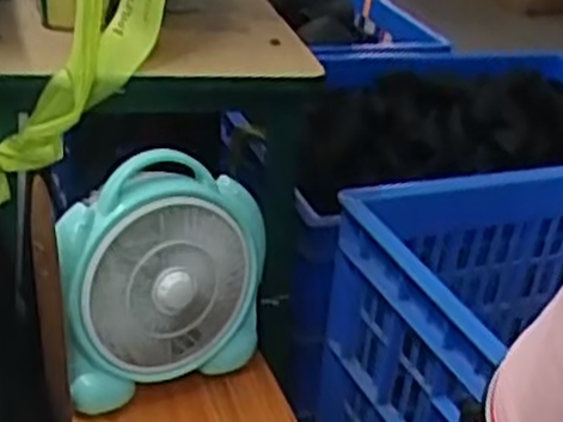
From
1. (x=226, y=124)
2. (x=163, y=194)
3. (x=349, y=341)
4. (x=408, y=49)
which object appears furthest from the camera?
(x=408, y=49)

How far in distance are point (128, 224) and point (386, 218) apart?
31.6 cm

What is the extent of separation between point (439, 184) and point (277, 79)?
250mm

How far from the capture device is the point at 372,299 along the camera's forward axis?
98.3 cm

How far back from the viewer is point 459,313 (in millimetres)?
868

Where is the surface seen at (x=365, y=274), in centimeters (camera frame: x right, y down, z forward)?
(9.1, 6.9, 98.1)

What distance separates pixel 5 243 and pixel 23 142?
24.3 centimetres

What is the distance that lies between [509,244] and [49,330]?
612 millimetres

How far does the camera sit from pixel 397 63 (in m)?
1.682

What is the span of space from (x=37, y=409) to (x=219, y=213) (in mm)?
476

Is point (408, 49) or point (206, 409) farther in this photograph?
point (408, 49)

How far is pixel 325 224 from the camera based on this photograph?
115.3cm

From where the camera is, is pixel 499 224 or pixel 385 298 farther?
pixel 499 224

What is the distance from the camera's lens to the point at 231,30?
1.034 meters

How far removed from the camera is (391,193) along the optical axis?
3.390 ft

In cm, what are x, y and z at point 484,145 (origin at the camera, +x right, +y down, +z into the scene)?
(37.9, -12.2, 168.9)

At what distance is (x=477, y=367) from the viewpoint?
826 mm

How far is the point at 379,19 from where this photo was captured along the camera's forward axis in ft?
7.058

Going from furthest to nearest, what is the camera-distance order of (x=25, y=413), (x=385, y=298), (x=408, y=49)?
(x=408, y=49) > (x=25, y=413) > (x=385, y=298)

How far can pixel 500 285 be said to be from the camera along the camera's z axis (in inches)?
45.83

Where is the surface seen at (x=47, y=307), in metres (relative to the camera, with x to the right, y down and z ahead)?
(-0.199, 0.082, 0.768)

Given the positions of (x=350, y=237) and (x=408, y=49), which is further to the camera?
(x=408, y=49)

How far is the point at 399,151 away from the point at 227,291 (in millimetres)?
717
